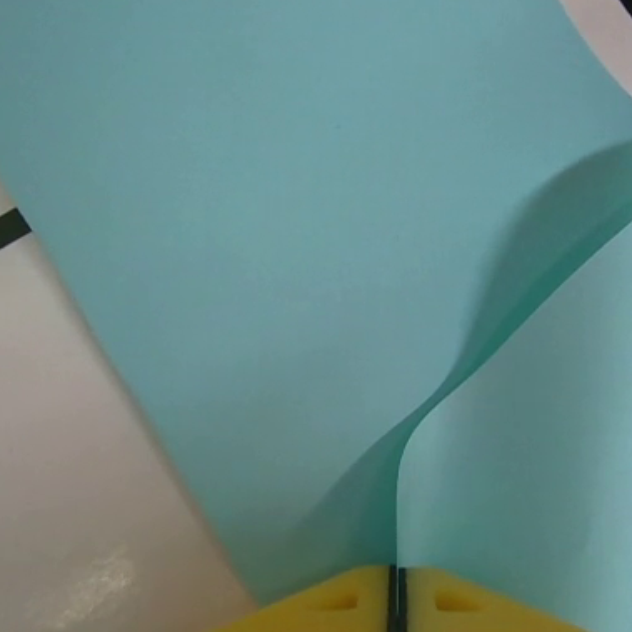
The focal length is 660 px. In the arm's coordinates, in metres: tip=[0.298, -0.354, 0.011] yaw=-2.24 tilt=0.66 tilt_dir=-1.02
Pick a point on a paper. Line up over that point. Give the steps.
Paper: at (275, 205)
Where the gripper would land: (392, 595)
Offset right in the image ~ -0.019 m
Offset up in the image ~ 0.058 m
Image right, in the arm's axes = (cos(yaw), sin(yaw)) = (cos(-2.24), sin(-2.24)) = (-0.620, -0.784)
Image up, in the arm's axes = (-sin(yaw), cos(yaw)) = (0.784, -0.620)
Move = offset right * image right + offset up * image up = -0.019 * (-0.620, -0.784) + 0.058 * (0.784, -0.620) = (0.057, -0.021) m
Target = tip + move = (0.298, -0.354) + (0.057, -0.021) = (0.355, -0.375) m
Distance to move = sqrt(0.057**2 + (-0.021)**2) = 0.061 m
Lined up already (within 0.02 m)? 0.061 >= 0.02, so no
